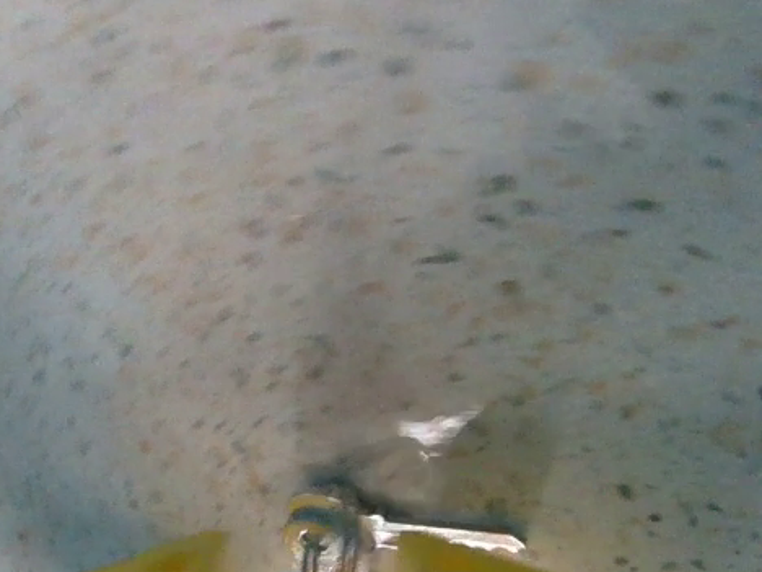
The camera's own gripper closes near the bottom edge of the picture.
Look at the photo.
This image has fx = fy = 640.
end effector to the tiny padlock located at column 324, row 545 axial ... 1.2 cm
